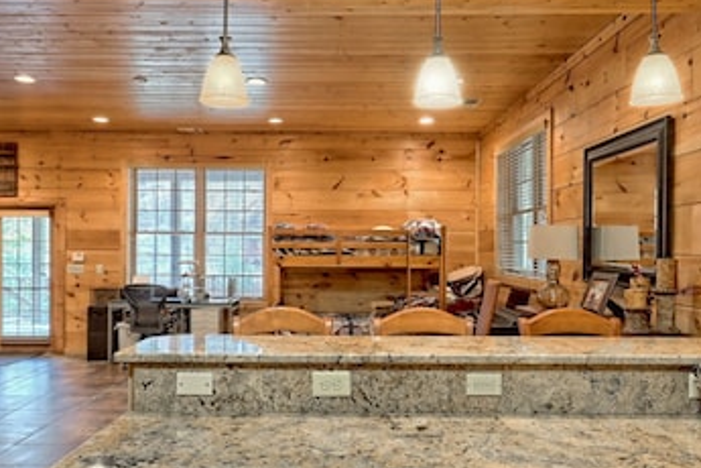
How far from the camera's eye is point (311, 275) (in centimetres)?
729

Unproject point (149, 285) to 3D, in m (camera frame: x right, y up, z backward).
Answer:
(-2.15, -0.56, -6.59)

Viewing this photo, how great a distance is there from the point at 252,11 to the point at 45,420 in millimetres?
3373

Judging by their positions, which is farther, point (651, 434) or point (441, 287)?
point (441, 287)

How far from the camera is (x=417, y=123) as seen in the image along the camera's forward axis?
22.4ft

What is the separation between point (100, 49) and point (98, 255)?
11.7 ft

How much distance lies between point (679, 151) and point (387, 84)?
267 centimetres

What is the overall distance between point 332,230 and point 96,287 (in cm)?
297

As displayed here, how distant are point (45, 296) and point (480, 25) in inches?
236

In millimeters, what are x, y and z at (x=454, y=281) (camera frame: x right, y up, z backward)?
(994, -469, -6130)

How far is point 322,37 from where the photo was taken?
4.15 meters

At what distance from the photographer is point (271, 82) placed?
5.21 m

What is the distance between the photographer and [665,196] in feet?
10.4

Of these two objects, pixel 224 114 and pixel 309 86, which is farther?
pixel 224 114

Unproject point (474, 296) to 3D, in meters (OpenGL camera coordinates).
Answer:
(1.16, -0.59, -5.97)

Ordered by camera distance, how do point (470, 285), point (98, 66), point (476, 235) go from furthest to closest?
point (476, 235) → point (470, 285) → point (98, 66)

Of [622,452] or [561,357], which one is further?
[561,357]

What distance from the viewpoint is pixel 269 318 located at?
2569 mm

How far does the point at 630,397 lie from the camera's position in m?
1.91

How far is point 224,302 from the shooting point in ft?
21.6

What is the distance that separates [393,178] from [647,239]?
4.17 metres

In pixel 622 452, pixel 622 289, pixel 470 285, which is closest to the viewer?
pixel 622 452

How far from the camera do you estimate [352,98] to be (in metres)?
5.76
